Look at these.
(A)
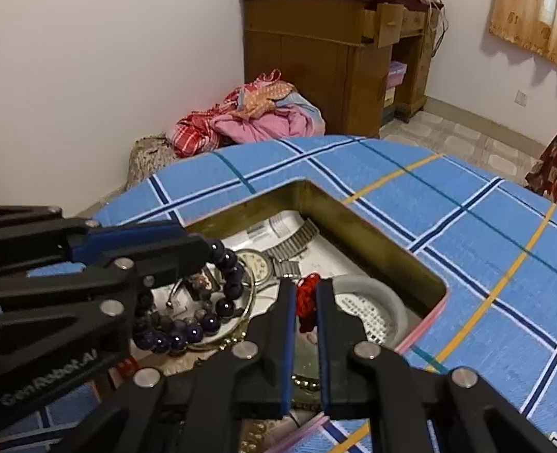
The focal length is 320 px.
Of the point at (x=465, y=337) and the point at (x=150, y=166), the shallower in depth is the point at (x=465, y=337).
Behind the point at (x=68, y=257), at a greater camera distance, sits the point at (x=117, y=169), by 98.3 cm.
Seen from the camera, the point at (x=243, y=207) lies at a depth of 23.2 cm.
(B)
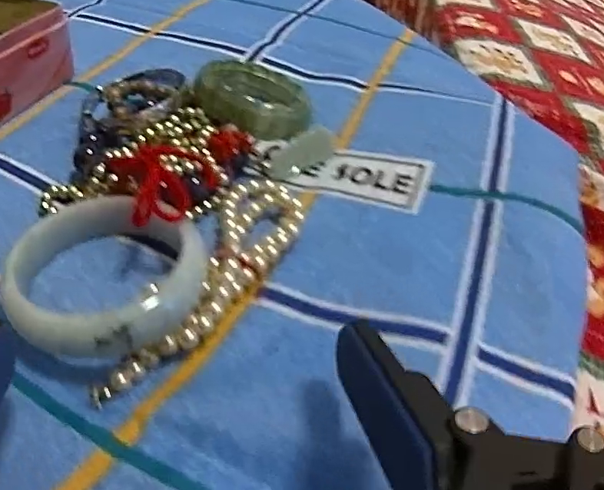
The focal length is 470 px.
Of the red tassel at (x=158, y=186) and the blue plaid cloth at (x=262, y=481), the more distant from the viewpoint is the red tassel.
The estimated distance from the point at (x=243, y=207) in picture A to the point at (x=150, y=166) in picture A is 96.6 cm.
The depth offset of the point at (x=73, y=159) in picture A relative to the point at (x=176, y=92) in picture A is -20.1 cm.
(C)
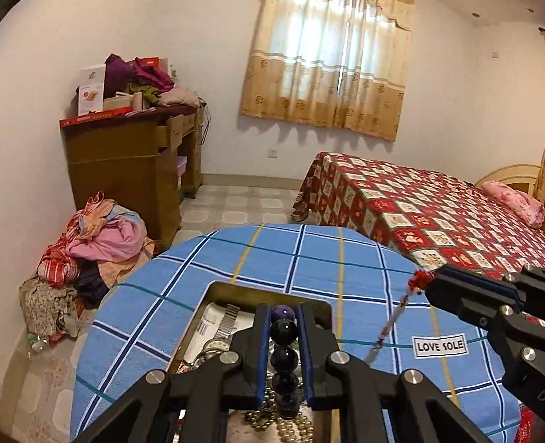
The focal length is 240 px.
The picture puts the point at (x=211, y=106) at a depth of 193.9 cm.
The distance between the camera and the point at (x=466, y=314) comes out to 8.2 cm.
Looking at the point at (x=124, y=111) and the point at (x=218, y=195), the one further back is the point at (x=218, y=195).
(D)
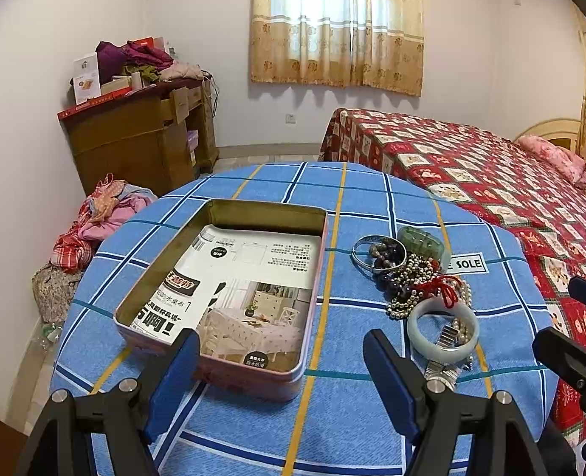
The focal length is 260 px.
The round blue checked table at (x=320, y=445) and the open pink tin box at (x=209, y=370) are 9.0 cm apart.
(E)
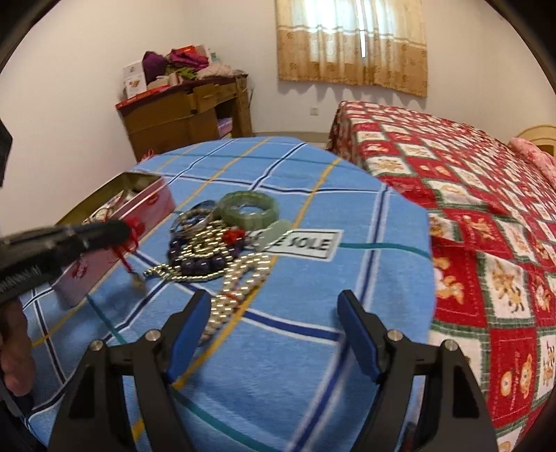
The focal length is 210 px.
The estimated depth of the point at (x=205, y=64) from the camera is 118.0 cm.
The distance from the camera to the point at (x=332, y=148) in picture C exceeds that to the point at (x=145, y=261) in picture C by 115.0 cm.
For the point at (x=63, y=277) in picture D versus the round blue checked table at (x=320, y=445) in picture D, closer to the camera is the round blue checked table at (x=320, y=445) in picture D.
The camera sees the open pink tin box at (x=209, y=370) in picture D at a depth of 15.1 cm.
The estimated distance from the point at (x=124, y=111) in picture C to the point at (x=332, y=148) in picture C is 183.1 cm.
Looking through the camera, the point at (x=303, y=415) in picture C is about 16.9 cm away.
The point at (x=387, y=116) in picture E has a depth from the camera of 66.9 cm.
